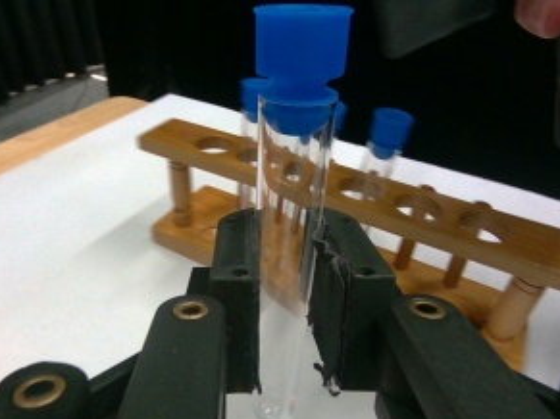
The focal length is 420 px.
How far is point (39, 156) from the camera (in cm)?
44.8
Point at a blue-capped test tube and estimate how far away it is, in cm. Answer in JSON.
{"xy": [303, 31], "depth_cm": 5.6}
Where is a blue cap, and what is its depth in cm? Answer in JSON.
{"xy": [393, 122], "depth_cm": 18.8}
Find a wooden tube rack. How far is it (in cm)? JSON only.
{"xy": [545, 254], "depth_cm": 17.5}
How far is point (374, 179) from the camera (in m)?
0.207
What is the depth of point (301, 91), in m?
0.061
